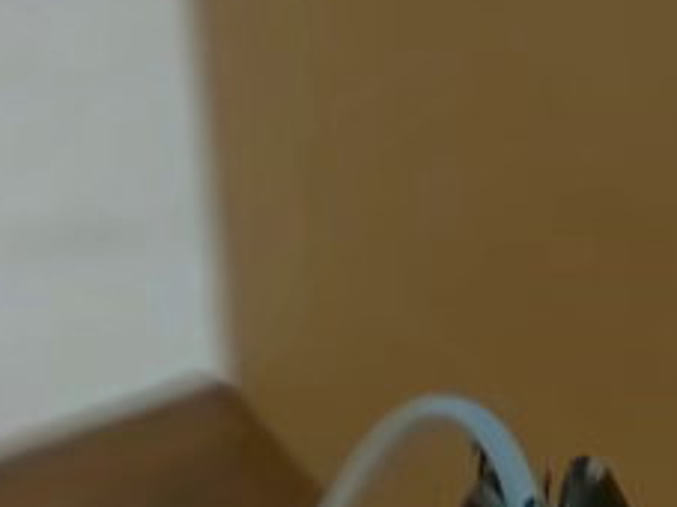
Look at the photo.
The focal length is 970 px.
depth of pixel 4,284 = 58.1 cm
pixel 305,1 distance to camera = 44.9 cm
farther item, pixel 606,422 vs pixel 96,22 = Pixel 96,22
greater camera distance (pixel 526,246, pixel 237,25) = Pixel 237,25
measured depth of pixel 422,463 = 45.9 cm
